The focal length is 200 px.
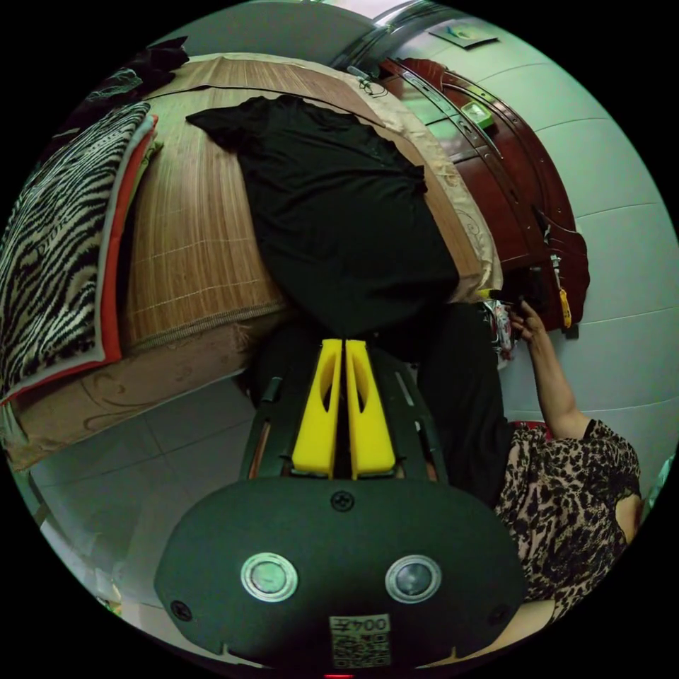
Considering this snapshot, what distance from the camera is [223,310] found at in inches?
8.66

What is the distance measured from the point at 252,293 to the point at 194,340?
0.098 meters

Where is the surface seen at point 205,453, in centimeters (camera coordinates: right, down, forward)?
(-53.4, 42.6, 60.6)

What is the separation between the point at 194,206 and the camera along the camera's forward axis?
0.204 m

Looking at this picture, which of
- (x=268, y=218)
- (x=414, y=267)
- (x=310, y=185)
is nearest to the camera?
(x=268, y=218)

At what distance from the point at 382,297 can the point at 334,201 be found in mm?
220

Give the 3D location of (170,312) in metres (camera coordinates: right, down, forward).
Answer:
(-0.207, -0.040, 0.188)

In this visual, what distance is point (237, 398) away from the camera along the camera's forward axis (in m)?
0.699

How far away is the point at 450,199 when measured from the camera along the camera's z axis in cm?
69.4

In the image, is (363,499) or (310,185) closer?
(363,499)

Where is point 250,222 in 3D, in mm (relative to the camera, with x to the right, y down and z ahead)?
(-139, -188, 253)

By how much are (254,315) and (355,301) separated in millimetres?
168

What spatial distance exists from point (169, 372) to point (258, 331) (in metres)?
0.140

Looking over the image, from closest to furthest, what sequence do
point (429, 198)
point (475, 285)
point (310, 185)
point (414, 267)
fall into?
point (310, 185)
point (414, 267)
point (429, 198)
point (475, 285)

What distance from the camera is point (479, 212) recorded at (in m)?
0.713

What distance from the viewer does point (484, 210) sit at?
0.714m

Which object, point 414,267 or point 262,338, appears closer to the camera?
point 262,338

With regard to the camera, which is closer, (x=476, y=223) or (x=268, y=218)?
(x=268, y=218)

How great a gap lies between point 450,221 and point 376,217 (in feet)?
1.539

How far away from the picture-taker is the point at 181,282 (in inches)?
7.73

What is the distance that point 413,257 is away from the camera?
0.437 metres

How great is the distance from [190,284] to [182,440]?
2.355ft

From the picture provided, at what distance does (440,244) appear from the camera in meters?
0.525
